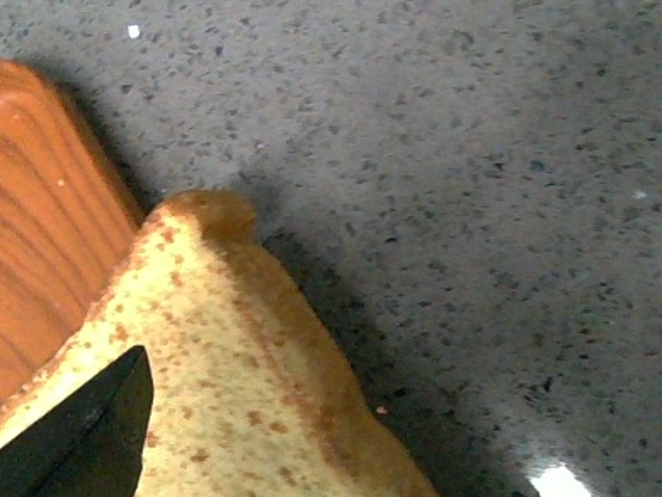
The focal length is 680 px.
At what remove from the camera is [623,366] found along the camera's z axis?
135 millimetres

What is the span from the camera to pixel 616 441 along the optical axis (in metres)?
0.14

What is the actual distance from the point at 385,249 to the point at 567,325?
0.04 meters

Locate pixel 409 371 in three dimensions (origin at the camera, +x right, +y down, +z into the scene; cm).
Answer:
(1.8, 2.8, 15.4)

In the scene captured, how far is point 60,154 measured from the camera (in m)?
0.19

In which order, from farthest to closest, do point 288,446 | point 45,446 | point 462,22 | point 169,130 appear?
1. point 169,130
2. point 462,22
3. point 288,446
4. point 45,446

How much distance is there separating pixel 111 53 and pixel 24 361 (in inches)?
3.59

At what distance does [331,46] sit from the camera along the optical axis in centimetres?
16.3

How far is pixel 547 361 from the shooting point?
5.58 inches

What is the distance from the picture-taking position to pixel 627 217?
0.443 ft

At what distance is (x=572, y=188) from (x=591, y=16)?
0.120ft

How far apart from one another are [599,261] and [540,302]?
1.5 centimetres

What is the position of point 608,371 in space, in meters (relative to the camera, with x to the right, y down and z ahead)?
(0.056, 0.025, 0.136)

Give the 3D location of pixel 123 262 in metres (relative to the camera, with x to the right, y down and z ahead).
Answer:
(-0.043, 0.003, 0.144)

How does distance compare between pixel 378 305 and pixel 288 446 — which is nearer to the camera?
pixel 288 446

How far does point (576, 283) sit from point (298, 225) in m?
0.07

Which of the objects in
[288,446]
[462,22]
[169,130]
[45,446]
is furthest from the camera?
[169,130]

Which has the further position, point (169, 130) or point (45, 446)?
point (169, 130)

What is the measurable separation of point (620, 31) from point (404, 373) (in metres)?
0.09

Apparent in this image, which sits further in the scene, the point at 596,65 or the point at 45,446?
the point at 596,65

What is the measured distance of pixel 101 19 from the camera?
0.632 ft

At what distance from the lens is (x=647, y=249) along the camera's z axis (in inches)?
5.25

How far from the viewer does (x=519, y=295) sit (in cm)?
14.4
